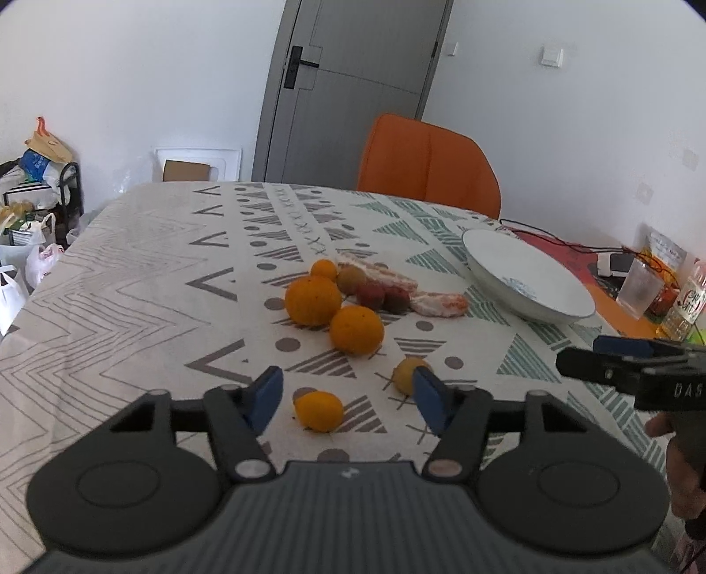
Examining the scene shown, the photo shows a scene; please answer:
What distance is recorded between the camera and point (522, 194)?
1.09 m

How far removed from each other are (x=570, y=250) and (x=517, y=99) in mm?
767

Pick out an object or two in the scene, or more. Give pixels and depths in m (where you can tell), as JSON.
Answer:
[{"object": "small orange fruit", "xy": [323, 268]}, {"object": "greenish fruit", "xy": [351, 279], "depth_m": 0.293}, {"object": "glass", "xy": [638, 287]}, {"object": "orange chair", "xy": [428, 164], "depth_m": 0.874}, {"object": "small kumquat", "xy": [319, 411], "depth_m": 0.174}, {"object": "rack", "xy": [64, 193]}]

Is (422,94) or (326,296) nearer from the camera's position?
(326,296)

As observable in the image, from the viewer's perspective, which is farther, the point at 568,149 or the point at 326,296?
the point at 568,149

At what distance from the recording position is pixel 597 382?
144 mm

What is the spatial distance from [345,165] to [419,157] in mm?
965

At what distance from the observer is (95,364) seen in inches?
6.53

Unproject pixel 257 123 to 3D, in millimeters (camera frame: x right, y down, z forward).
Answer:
(-465, -865, 1454)

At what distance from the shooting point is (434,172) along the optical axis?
88.5 cm

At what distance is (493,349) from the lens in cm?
28.1

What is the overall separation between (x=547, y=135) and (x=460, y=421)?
125.9cm

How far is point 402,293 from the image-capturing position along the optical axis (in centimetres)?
29.4

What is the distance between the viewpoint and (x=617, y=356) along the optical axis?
0.14 meters

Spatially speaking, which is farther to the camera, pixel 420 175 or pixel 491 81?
pixel 491 81

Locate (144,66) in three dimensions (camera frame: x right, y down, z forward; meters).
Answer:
(-0.991, -1.105, 1.058)

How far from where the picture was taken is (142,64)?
1048mm

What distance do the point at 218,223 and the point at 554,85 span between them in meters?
1.24
